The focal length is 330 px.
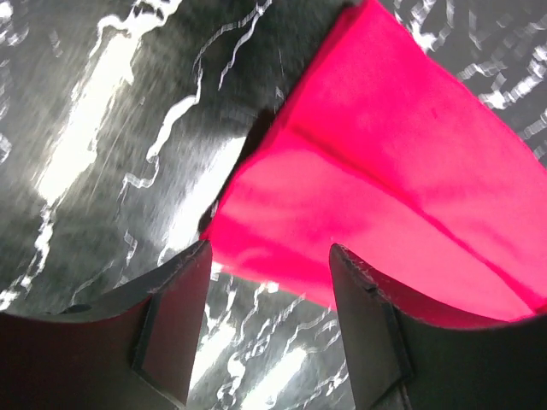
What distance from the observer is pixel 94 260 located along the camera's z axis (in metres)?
0.240

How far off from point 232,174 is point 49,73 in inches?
4.67

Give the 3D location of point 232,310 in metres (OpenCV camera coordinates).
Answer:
(-0.037, 0.090, 0.292)

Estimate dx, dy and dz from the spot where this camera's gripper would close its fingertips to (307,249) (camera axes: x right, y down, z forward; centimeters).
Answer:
(2.8, 1.4, 11.8)

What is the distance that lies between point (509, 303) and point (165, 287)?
15.66 inches

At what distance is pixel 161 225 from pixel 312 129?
0.411 ft

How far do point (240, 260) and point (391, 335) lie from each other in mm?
185

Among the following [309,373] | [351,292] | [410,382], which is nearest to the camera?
[410,382]

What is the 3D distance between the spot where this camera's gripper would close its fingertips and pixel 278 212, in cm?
9.5

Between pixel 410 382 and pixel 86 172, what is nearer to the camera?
pixel 410 382

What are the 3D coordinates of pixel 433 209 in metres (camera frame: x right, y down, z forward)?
(0.131, 0.001, 0.272)

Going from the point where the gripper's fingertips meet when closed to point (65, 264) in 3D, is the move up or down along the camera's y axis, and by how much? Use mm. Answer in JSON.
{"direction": "down", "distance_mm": 21}

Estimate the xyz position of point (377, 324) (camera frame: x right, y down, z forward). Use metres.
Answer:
(0.027, 0.030, 0.087)

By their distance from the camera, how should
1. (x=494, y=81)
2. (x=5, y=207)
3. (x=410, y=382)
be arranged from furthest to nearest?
(x=494, y=81), (x=5, y=207), (x=410, y=382)

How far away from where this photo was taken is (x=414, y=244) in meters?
0.288

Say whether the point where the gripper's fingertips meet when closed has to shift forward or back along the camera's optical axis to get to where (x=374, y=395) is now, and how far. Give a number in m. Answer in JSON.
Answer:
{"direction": "back", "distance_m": 0.061}

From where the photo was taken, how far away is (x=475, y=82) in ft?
0.770

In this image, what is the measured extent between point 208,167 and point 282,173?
0.050 m

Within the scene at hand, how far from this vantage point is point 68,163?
0.205 m

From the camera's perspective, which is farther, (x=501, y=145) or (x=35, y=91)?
(x=501, y=145)

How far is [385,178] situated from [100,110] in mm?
195

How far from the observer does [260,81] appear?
0.672ft

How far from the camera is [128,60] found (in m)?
0.185

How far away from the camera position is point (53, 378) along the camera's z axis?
0.050 meters

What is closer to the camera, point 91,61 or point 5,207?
point 91,61

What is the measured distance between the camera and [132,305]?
3.01 inches

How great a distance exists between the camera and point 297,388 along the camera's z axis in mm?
370
